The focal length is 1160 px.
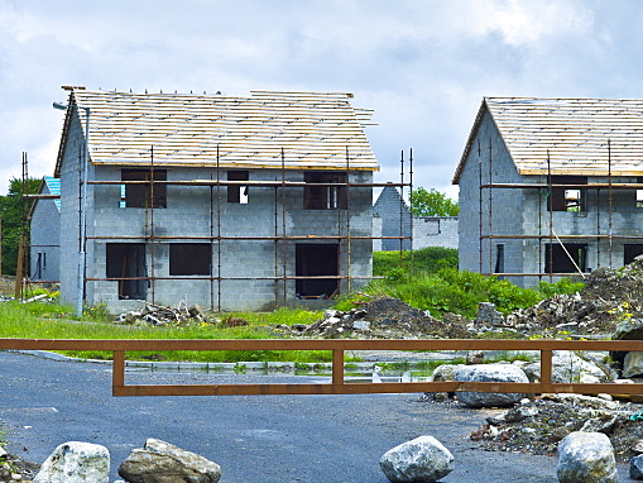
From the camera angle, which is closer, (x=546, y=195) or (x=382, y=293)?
(x=382, y=293)

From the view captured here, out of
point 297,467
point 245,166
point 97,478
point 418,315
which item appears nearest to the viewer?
point 97,478

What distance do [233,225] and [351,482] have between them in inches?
1212

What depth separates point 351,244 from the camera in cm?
4335

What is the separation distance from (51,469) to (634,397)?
446 inches

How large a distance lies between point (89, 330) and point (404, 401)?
48.5ft

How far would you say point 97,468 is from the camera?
10.9 meters

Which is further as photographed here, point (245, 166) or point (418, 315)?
point (245, 166)

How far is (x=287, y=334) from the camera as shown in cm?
3147

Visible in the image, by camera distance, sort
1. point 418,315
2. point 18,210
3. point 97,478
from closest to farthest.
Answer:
point 97,478 → point 418,315 → point 18,210

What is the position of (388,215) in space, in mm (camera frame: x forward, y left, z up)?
(76595, -4428, 1704)

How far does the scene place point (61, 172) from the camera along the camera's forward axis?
48.4m

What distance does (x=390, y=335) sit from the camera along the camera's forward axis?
31.6 metres

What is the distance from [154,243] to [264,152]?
17.3 ft

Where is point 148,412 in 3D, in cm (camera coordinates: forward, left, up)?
(1764, 266, -263)

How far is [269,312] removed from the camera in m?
40.5

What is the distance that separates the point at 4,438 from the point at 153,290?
26785mm

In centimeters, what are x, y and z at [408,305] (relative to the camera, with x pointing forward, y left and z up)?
(3474, -262, -192)

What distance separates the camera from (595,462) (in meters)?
11.3

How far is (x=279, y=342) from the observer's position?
11.4 metres

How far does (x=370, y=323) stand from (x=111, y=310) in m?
11.6

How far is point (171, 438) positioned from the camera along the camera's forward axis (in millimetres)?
15023

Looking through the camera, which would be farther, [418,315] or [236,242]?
[236,242]
